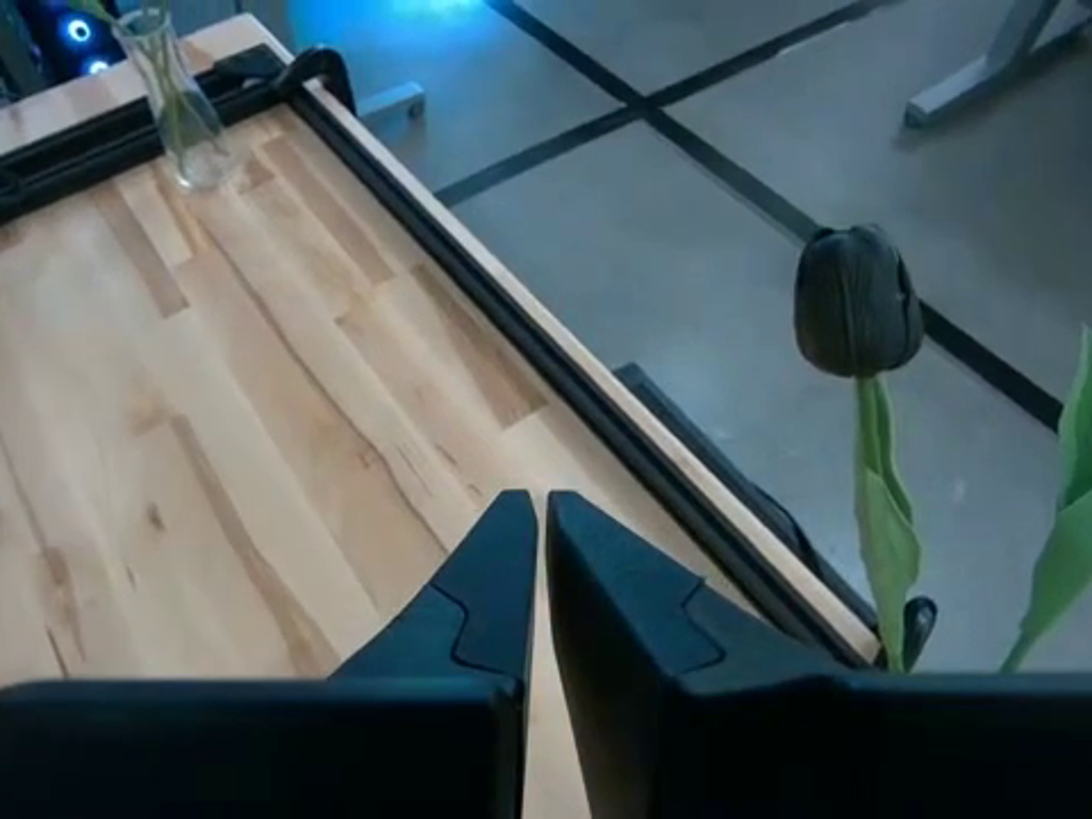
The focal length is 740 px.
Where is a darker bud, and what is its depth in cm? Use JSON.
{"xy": [858, 308], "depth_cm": 20.3}
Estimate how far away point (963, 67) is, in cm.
205.7
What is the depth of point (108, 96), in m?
0.761
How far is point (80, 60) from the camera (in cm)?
201.5
